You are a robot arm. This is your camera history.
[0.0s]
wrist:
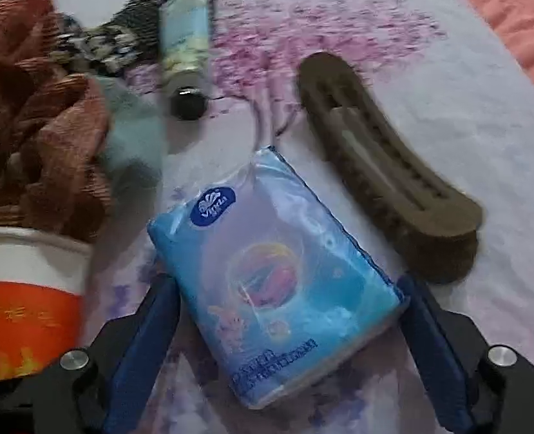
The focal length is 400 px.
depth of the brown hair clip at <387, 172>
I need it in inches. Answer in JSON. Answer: {"value_in": 5.2}
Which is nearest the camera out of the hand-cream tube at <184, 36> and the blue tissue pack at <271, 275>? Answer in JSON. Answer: {"value": "blue tissue pack"}
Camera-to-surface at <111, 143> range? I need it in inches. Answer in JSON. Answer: {"value_in": 5.3}
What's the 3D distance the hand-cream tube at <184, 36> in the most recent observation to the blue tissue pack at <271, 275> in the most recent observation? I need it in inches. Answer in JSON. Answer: {"value_in": 5.5}
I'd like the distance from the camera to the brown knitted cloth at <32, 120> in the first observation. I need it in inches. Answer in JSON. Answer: {"value_in": 4.2}
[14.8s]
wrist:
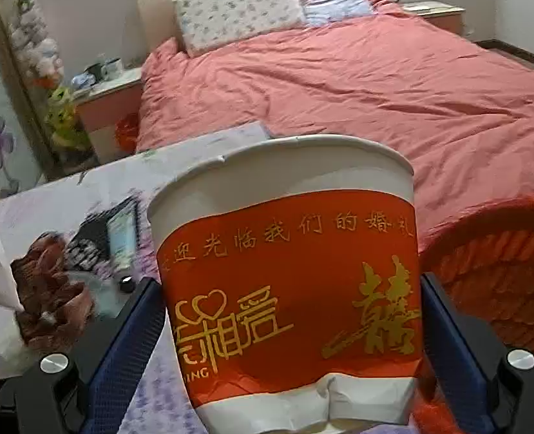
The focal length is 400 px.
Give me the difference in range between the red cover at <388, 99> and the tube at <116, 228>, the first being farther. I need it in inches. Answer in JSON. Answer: {"value_in": 29.2}
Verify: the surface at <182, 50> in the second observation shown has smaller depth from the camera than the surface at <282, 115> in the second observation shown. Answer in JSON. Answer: {"value": false}
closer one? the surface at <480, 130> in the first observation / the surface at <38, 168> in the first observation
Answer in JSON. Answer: {"value": "surface at <38, 168> in the first observation"}
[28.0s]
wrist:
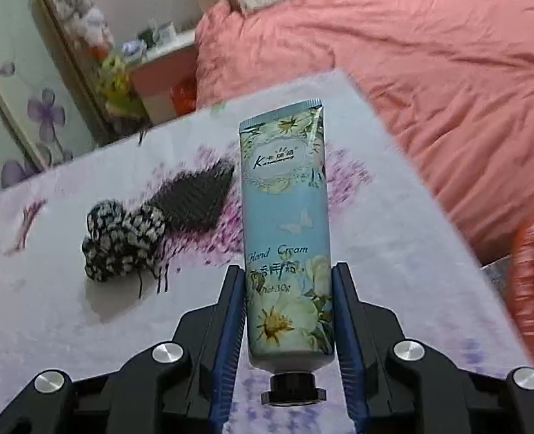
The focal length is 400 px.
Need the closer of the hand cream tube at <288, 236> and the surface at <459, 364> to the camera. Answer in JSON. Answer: {"value": "hand cream tube at <288, 236>"}
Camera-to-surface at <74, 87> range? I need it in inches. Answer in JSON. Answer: {"value_in": 82.4}
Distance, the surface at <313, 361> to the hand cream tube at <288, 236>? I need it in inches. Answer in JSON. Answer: {"value_in": 1.4}
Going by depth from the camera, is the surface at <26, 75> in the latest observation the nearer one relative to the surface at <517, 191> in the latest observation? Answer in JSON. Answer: {"value": false}
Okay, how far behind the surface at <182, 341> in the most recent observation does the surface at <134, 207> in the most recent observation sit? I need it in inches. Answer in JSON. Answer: {"value_in": 11.7}
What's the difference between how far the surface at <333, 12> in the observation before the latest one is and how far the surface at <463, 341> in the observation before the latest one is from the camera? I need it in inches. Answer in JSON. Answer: {"value_in": 73.2}
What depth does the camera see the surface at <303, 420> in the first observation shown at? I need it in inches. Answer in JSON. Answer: {"value_in": 4.2}
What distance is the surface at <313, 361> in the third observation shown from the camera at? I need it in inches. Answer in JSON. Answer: {"value_in": 3.8}
